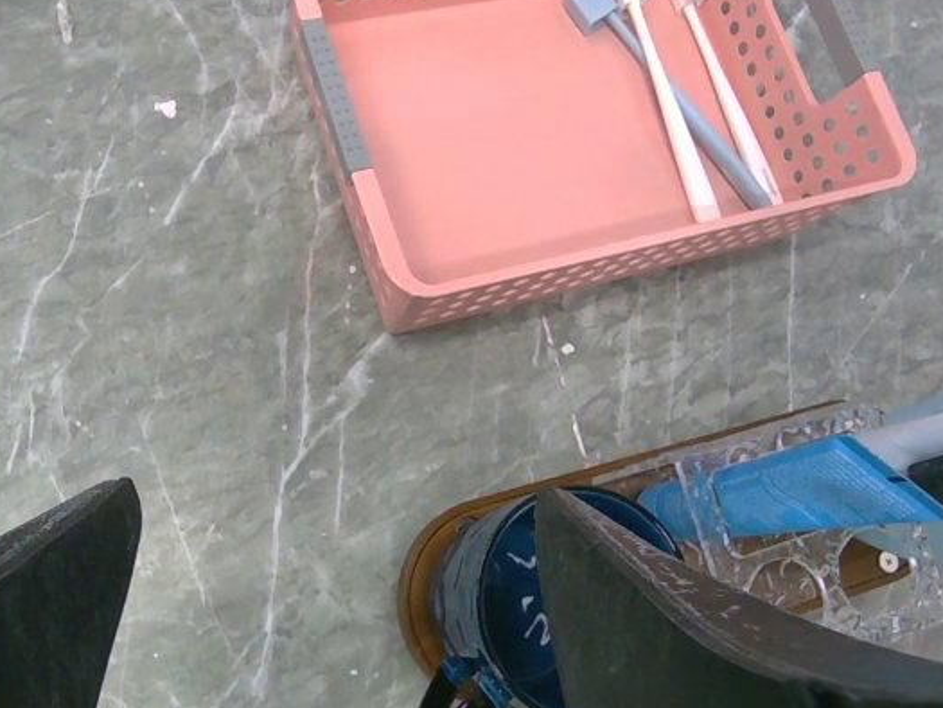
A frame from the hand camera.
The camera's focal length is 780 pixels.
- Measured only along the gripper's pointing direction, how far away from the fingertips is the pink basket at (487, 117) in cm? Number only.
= 34.3
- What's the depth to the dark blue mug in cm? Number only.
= 27.6
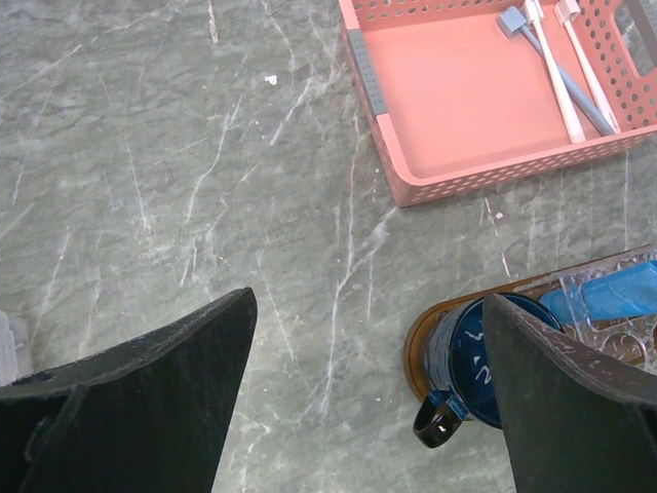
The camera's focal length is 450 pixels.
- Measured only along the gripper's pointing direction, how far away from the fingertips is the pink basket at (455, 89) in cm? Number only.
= 34.0
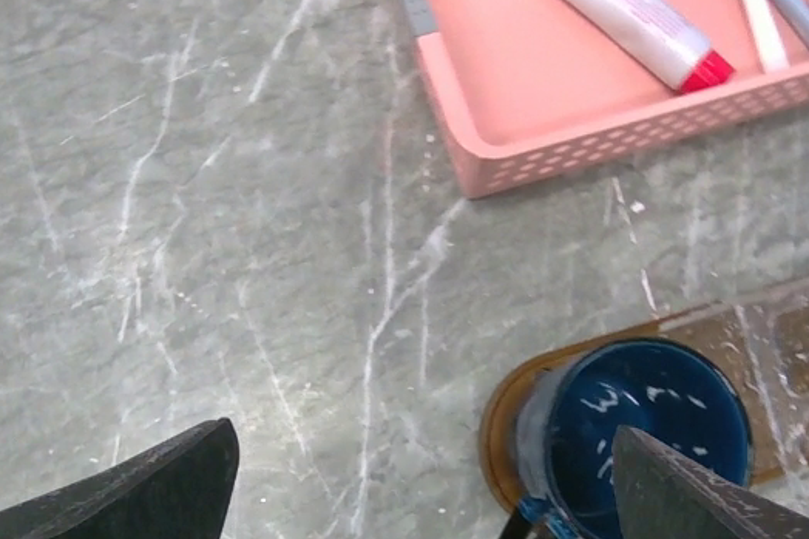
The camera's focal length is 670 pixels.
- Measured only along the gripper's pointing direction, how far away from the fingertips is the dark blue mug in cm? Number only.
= 10.9
